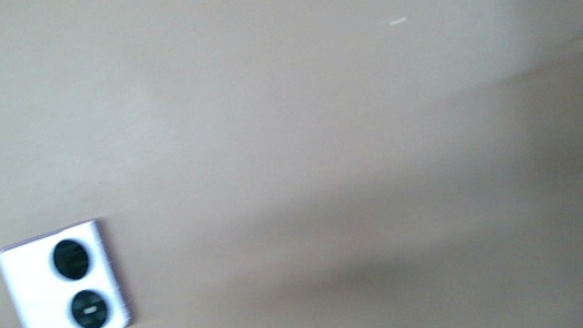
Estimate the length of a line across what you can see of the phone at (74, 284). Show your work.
Actual size ~ 8.6 cm
Edge pixels: (13, 305), (113, 271)
Size in the image = sqrt((113 - 13)**2 + (305 - 271)**2) = 106 px
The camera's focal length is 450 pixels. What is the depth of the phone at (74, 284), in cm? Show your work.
Depth = focal length * actual size / size in the image = 450 * 8.6 / 106 = 36.5 cm
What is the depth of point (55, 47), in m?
0.336
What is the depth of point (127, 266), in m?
0.347
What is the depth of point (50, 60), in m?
0.337
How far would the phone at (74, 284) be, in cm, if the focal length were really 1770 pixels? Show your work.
Depth = focal length * actual size / size in the image = 1770 * 8.6 / 106 = 143.6 cm
